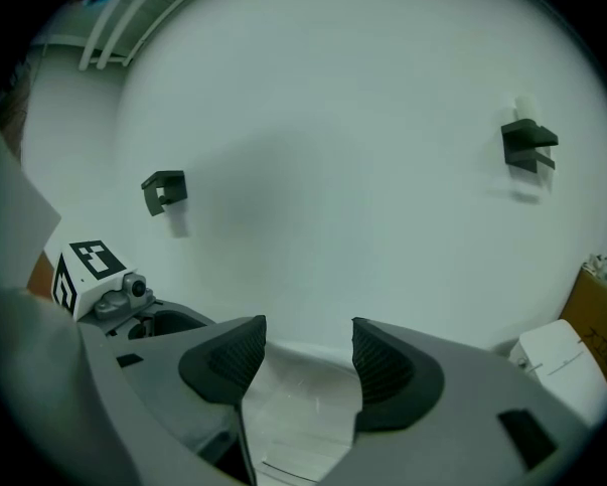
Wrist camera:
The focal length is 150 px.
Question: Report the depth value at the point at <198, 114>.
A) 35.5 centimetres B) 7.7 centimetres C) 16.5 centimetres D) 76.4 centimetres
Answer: A

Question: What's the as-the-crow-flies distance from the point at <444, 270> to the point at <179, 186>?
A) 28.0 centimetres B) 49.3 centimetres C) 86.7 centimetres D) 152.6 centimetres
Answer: C

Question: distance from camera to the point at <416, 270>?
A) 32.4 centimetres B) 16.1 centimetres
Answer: A

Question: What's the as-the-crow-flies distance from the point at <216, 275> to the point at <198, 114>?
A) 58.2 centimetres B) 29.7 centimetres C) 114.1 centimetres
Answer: A

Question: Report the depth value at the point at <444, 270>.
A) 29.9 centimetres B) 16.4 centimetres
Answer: A

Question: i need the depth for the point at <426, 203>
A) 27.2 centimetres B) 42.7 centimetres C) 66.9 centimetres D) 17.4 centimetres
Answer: A

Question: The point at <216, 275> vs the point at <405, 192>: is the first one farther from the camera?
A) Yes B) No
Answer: A

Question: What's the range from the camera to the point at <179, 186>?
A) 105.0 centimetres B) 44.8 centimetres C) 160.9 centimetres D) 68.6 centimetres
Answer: B

